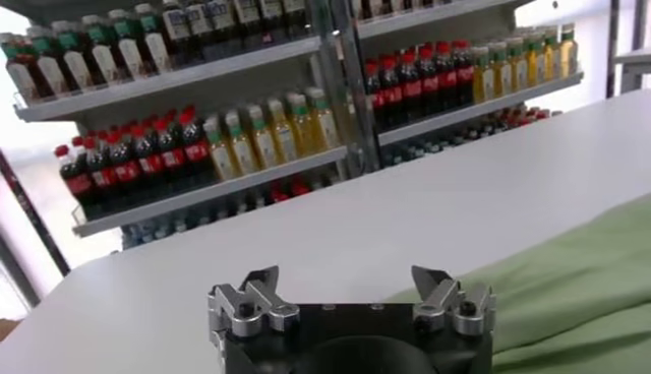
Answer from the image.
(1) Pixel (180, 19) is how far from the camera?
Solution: It's about 98.0 cm away.
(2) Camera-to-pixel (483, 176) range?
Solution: 50.6 cm, roughly.
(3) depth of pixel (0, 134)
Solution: About 142.7 cm from the camera.
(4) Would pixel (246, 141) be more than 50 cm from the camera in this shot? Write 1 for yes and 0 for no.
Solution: 1
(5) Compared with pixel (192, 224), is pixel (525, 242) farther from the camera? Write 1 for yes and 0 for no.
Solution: 0
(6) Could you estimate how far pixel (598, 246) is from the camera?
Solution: 30.5 cm, roughly.
